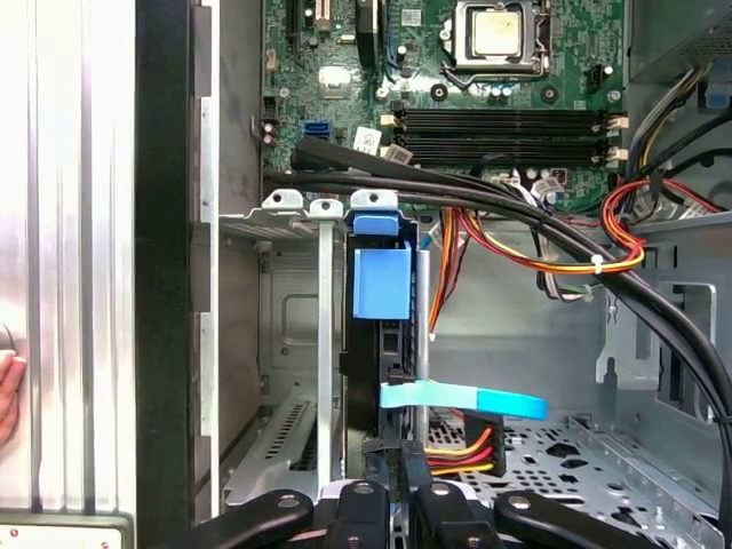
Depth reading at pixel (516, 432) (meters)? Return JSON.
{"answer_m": 0.309}
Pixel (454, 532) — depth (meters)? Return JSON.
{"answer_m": 0.087}
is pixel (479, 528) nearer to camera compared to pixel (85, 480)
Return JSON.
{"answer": true}
